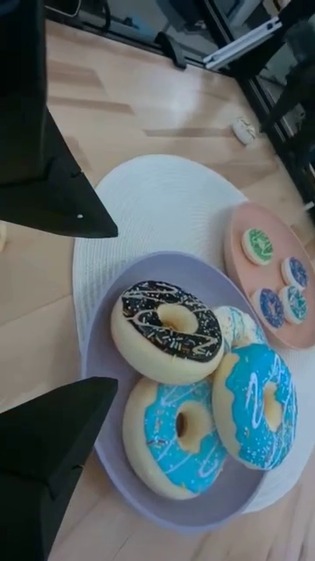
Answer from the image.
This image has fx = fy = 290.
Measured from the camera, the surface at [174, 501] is 180 millimeters away.
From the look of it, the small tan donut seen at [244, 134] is 470 millimeters from the camera.
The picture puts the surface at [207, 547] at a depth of 200 millimeters.
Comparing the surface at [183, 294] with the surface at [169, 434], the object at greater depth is the surface at [183, 294].
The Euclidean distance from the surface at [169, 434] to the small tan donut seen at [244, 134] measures 470 millimeters.
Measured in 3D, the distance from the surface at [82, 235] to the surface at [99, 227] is 14 millimeters.
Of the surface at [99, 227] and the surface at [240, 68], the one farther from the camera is the surface at [240, 68].
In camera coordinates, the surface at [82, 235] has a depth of 102 millimeters.
